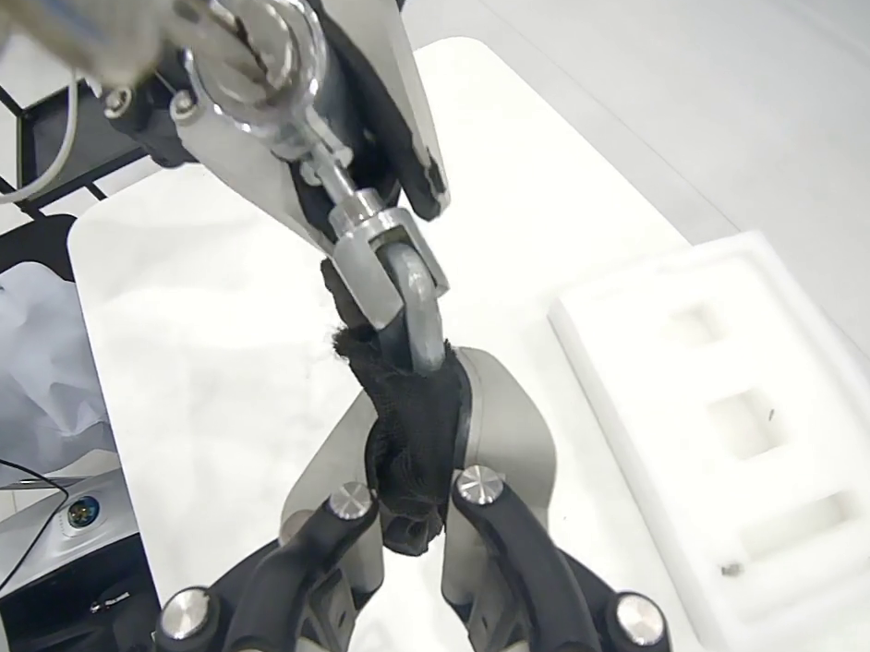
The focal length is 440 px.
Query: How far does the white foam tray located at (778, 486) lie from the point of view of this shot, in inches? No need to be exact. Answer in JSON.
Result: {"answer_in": 13}
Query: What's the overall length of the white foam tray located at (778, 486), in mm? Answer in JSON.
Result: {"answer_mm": 306}
